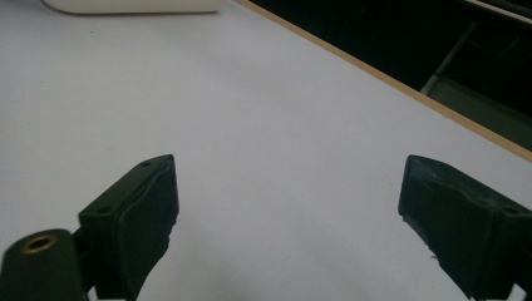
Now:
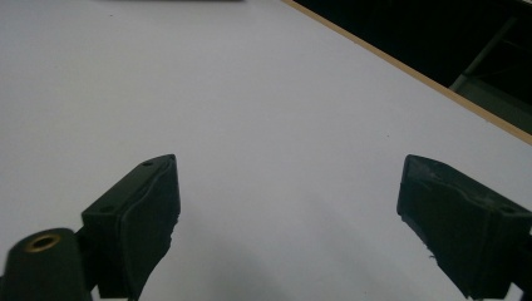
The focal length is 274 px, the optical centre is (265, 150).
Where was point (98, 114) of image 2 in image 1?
[85, 125]
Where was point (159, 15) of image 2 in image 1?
[139, 30]
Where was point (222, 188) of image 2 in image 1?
[203, 187]
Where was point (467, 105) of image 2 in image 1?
[431, 104]
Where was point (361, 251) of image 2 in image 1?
[330, 235]
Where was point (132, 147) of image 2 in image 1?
[118, 154]
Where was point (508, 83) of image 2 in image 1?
[476, 81]
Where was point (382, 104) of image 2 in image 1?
[350, 106]
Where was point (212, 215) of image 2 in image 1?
[195, 210]
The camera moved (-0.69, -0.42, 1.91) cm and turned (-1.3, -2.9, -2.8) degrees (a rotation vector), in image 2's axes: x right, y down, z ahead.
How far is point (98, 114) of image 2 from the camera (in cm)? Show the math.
In image 1: (85, 125)
Lens distortion: small
With the camera's turn undone = (85, 125) rotated by (1.3, 2.9, 2.8) degrees = (105, 111)
Shift in x = 105 - 98 = 7 px, too small to triangulate
Depth by eye ≈ 17.5 cm
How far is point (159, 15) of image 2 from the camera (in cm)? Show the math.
In image 1: (139, 30)
Lens distortion: small
With the camera's turn undone = (139, 30) rotated by (1.3, 2.9, 2.8) degrees = (160, 20)
Shift in y = 20 - 15 = 5 px, too small to triangulate
Depth by eye ≈ 30.7 cm
